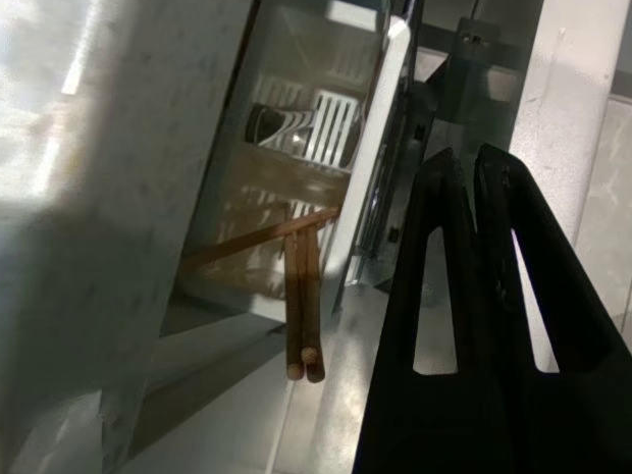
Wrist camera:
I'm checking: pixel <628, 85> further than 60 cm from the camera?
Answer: yes
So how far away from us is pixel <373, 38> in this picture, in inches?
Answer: 13.9 in
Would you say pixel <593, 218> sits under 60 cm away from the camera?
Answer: no
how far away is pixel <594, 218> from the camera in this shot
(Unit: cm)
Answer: 86.2 cm
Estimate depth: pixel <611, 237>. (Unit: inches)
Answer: 33.8 in
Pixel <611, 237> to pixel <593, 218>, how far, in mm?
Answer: 34 mm
